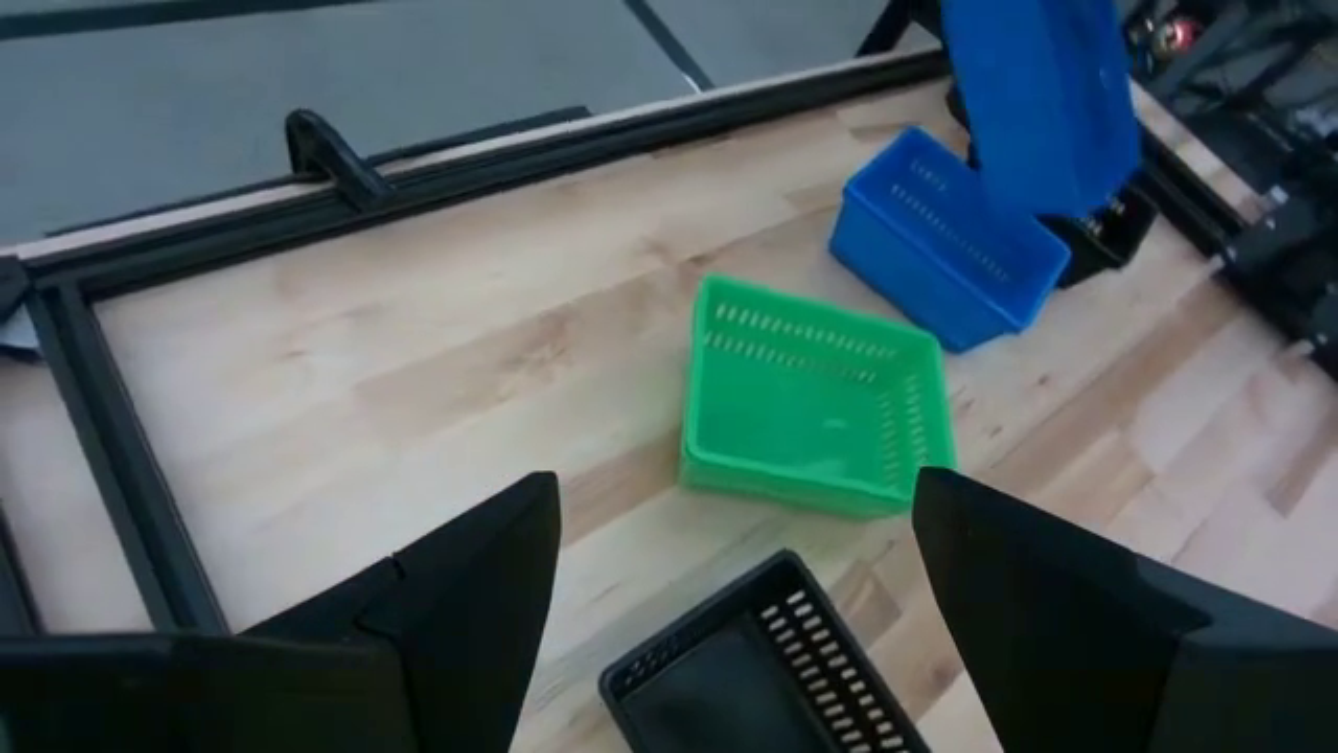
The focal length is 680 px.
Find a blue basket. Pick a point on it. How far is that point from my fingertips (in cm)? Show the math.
Where the fingertips would meet: at (738, 501), depth ≈ 11.0 cm
Blue basket: at (1037, 53), depth ≈ 42.3 cm
Forward = object depth - fingertip depth = 42.3 - 11.0 = 31.3 cm
Right of the fingertips ≈ 21.9 cm
Down from the fingertips ≈ -22.7 cm
Total distance = √(forward² + right² + down²) = √(31.3² + 21.9² + (-22.7)²) = 44.4 cm
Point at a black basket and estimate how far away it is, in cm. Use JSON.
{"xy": [749, 680], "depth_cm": 34.0}
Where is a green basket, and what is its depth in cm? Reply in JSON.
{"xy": [816, 421], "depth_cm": 42.8}
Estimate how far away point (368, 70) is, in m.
1.506
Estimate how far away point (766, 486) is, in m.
0.360
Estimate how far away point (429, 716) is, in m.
0.064
